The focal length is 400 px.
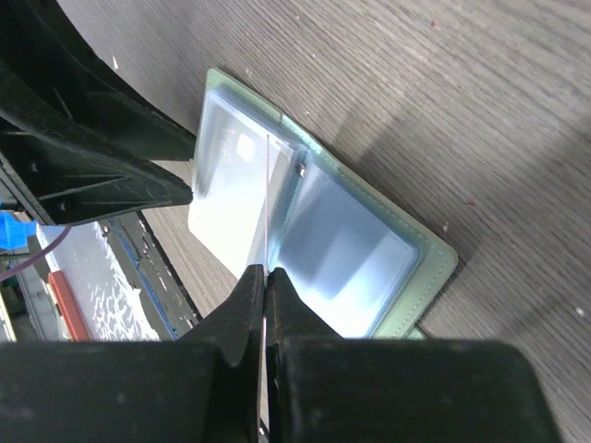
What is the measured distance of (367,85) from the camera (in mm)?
151

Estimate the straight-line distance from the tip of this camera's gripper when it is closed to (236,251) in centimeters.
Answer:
7.4

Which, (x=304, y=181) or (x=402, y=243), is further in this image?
(x=304, y=181)

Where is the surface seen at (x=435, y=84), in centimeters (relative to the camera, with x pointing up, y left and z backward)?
(4.4, -4.5, -13.2)

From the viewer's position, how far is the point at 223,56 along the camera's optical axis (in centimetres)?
21.2

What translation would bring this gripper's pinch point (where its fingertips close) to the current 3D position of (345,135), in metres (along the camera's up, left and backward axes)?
(0.055, -0.032, -0.016)

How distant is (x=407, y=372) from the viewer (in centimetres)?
3.2

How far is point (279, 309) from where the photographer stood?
0.097 meters

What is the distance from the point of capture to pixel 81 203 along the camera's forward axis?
220 millimetres

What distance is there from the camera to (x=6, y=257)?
3853 millimetres

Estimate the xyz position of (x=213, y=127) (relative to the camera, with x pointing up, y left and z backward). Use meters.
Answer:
(0.048, 0.042, -0.204)

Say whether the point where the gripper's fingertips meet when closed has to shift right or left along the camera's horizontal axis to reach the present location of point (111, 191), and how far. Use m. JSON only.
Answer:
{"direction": "left", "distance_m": 0.091}

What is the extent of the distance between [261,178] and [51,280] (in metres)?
0.734

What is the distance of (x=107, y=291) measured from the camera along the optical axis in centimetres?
51.4

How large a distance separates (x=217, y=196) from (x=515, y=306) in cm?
15.0

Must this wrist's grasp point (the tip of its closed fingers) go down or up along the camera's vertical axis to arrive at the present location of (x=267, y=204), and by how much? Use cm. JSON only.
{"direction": "up", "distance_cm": 2.8}

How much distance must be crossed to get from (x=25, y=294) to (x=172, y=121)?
4422mm

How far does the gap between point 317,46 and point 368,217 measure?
7.3 cm

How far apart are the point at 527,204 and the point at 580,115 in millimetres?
27

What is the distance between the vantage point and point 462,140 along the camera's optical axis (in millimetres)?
131

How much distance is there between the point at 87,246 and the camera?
1.777 feet

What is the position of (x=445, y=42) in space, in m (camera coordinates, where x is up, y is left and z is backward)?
(0.055, -0.046, -0.127)

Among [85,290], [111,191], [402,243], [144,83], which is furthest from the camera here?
[85,290]

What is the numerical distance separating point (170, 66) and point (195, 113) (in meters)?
0.039

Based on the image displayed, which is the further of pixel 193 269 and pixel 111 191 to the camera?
pixel 193 269

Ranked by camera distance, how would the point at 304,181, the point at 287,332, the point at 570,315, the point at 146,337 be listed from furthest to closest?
the point at 146,337, the point at 304,181, the point at 570,315, the point at 287,332

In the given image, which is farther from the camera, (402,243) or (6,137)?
(6,137)
